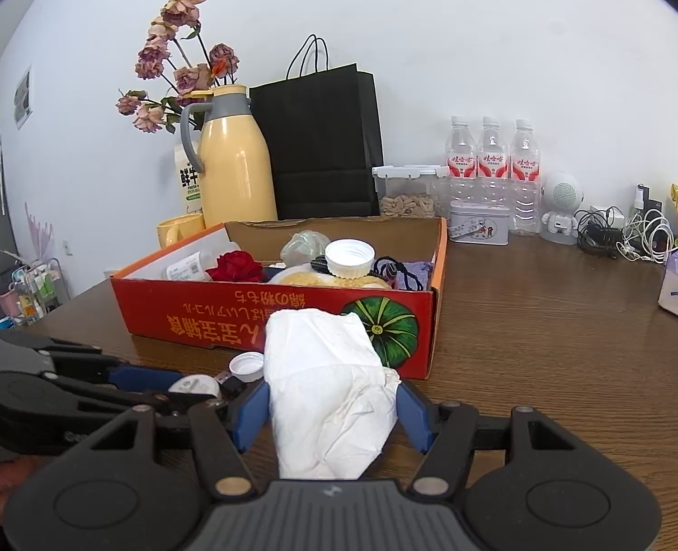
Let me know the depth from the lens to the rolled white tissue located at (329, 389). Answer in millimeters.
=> The rolled white tissue located at (329, 389) sits about 125 millimeters away.
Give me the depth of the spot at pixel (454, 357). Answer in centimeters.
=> It's roughly 25.0 centimeters from the lens.
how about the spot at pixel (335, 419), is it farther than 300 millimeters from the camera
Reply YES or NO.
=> NO.
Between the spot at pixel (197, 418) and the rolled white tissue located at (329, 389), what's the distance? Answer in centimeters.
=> It's about 5.7 centimeters.
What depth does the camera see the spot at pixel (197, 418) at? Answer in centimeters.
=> The camera is 8.0 centimeters from the spot at pixel (197, 418).
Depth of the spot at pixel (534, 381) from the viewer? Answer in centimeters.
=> About 20.8 centimeters.
